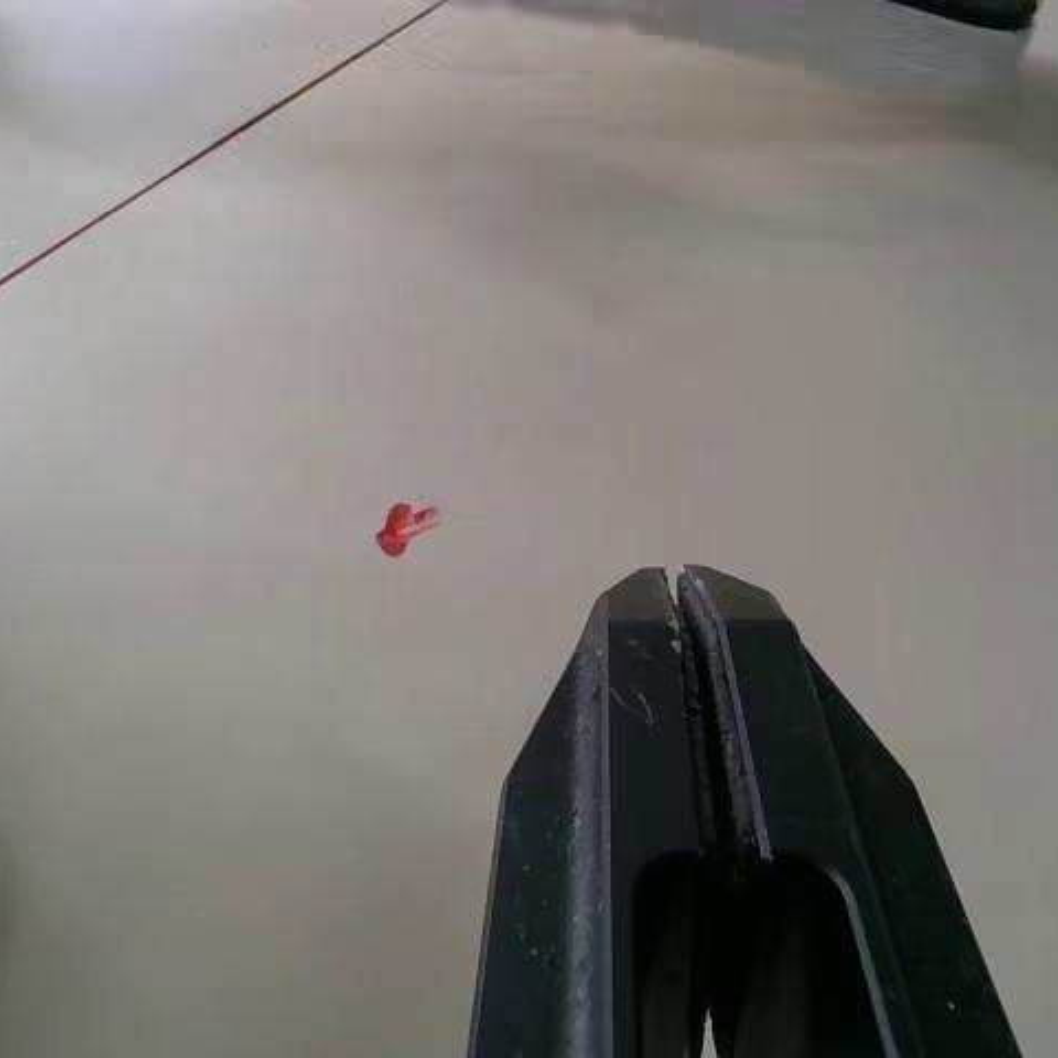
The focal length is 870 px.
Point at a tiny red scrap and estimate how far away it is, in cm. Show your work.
Location: (400, 527)
Endpoints: (380, 546), (423, 506)
Size in the image = sqrt((423 - 380)^2 + (546 - 506)^2) = 59 px
Real size ≈ 1.3 cm
Depth = focal length * real size / size in the image = 870 * 1.3 / 59 = 19.2 cm
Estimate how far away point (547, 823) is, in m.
0.063
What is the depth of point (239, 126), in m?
0.271
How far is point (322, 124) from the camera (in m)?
0.276
